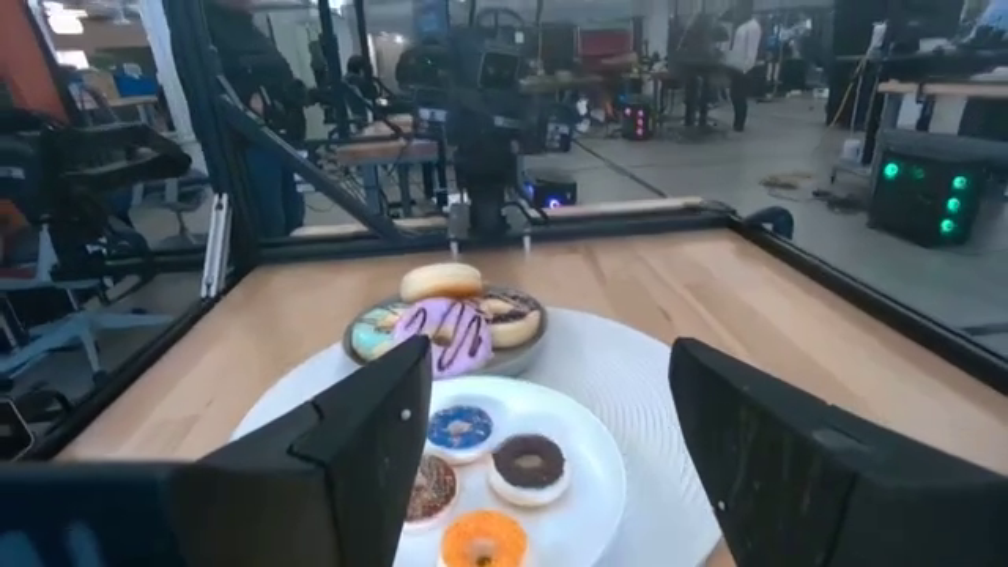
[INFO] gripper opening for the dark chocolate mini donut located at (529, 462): 0.043 m
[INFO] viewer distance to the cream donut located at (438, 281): 0.494 m
